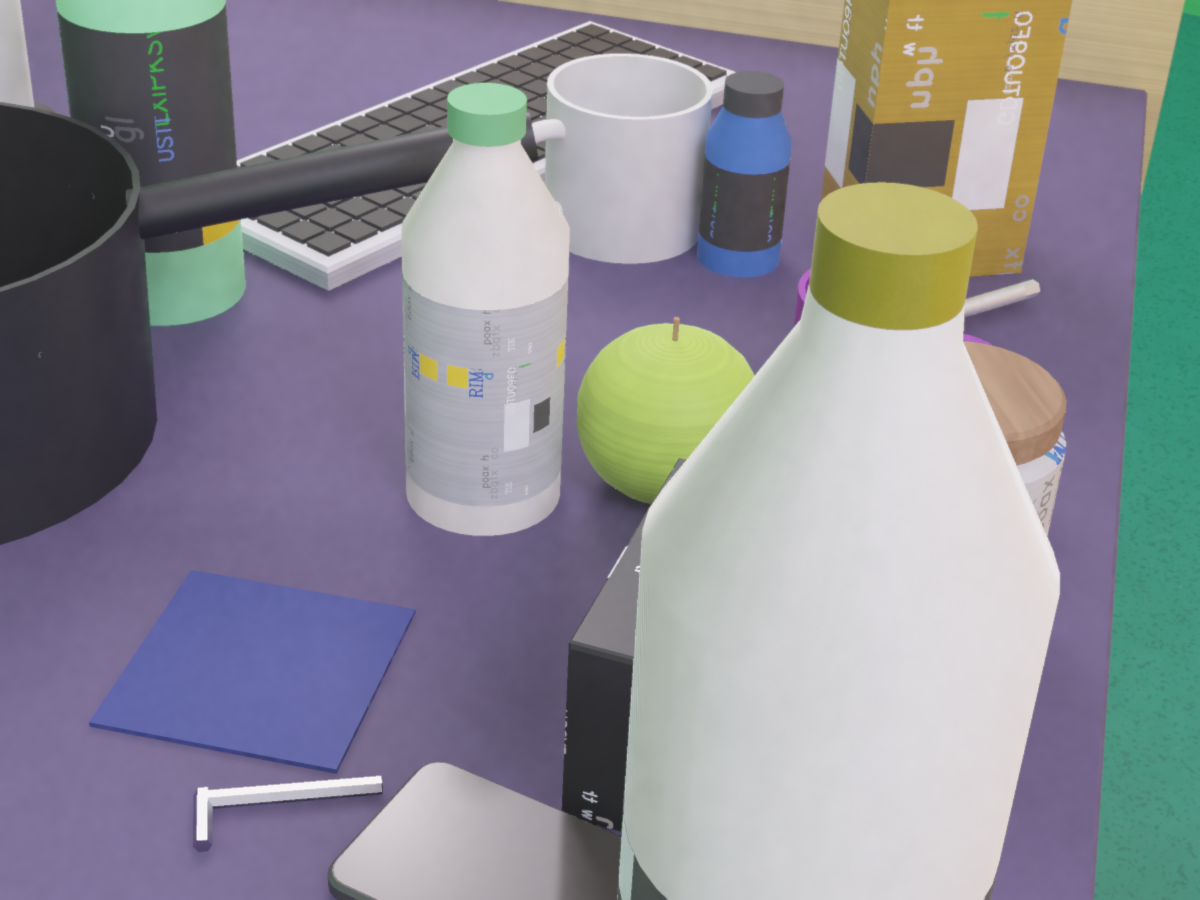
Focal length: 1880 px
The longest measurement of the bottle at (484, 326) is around 0.188 m.
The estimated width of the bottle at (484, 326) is 0.065 m.
